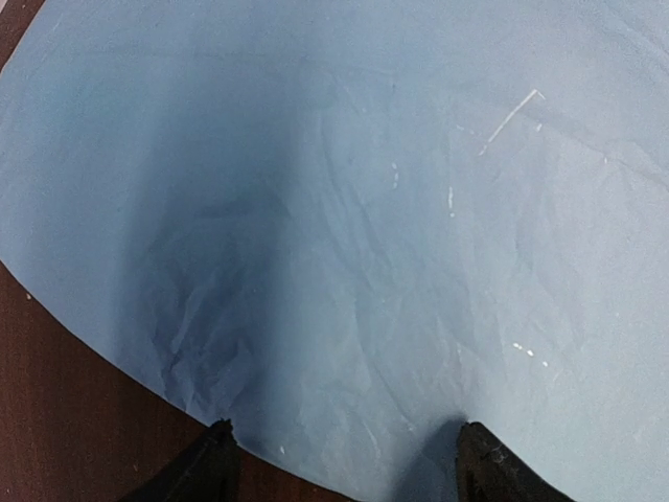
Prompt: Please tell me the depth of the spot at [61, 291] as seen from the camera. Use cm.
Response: Roughly 13.2 cm

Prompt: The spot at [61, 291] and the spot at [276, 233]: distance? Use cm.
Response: Roughly 11.9 cm

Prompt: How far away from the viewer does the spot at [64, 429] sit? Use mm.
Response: Roughly 127 mm

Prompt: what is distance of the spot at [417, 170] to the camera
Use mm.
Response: Roughly 104 mm

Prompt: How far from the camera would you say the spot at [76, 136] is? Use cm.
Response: Roughly 13.6 cm

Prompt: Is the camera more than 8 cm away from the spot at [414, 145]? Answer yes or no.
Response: Yes

